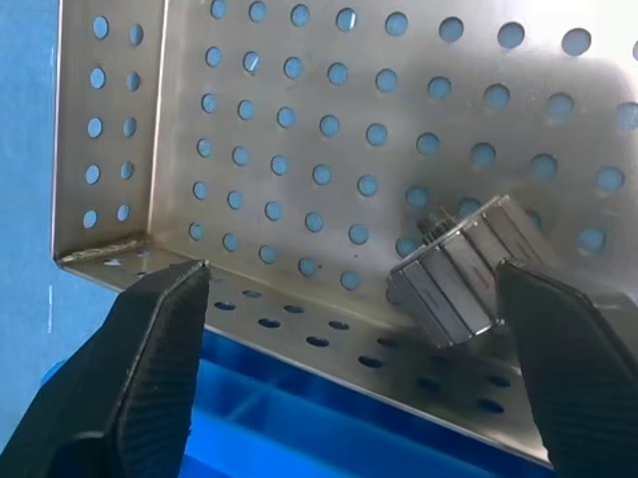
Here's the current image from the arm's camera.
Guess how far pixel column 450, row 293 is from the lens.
Approximately 12 centimeters

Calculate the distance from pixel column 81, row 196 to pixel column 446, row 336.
Approximately 12 centimeters

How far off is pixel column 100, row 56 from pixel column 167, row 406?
Approximately 13 centimeters

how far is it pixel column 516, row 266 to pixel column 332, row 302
Approximately 8 centimeters

